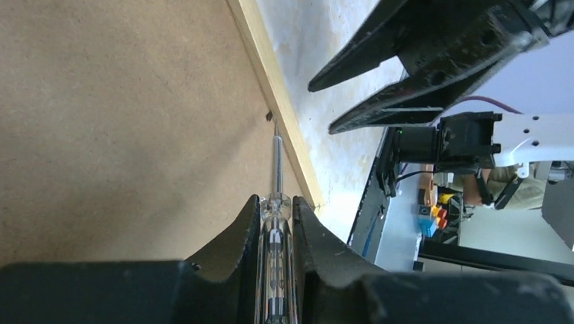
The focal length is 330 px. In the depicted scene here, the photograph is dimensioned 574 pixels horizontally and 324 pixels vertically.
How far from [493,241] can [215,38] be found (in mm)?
4830

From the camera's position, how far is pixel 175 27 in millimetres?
141

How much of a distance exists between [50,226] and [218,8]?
0.402 feet

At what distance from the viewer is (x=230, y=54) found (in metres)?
0.17

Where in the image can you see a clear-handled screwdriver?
(278, 231)

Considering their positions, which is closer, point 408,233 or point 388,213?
point 388,213

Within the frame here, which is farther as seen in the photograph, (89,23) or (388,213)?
(388,213)

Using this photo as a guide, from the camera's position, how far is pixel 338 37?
333 mm

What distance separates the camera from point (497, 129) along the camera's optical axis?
0.46 m

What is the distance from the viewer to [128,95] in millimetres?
124

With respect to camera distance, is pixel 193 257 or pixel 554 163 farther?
pixel 554 163

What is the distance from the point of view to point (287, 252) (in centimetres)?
11.0

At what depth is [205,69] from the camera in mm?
159

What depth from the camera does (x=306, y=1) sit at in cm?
26.6

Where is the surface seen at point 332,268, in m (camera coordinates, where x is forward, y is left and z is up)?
(0.077, -0.010, -0.025)

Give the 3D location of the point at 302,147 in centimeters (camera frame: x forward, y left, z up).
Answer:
(24.5, -1.1, 1.1)

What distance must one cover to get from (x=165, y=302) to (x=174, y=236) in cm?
12.6

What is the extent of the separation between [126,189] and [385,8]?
0.604 feet
